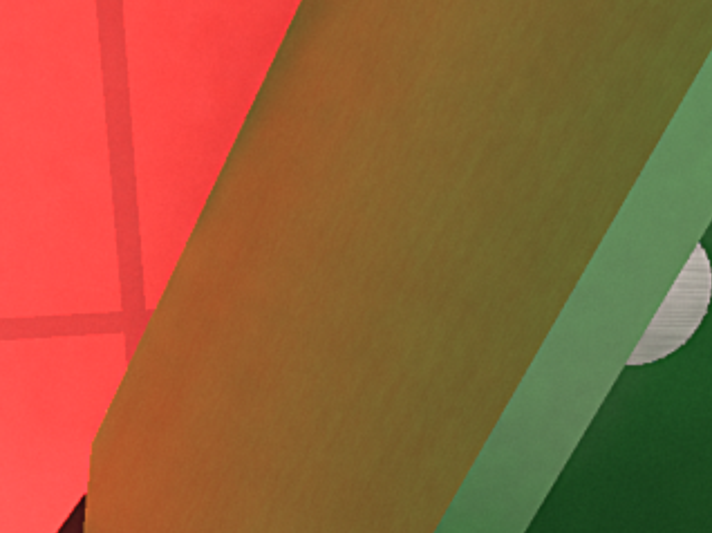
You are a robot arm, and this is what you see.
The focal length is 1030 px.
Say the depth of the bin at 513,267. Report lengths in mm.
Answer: About 42 millimeters from the camera.
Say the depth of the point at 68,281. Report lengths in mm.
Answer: About 117 millimeters from the camera.
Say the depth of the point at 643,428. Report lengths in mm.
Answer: About 135 millimeters from the camera.
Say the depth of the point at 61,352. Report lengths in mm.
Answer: About 119 millimeters from the camera.
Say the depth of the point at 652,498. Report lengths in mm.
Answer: About 139 millimeters from the camera.
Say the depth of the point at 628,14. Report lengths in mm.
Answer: About 42 millimeters from the camera.
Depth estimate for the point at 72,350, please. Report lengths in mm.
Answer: About 119 millimeters.
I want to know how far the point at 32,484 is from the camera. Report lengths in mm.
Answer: It's roughly 124 millimeters from the lens.
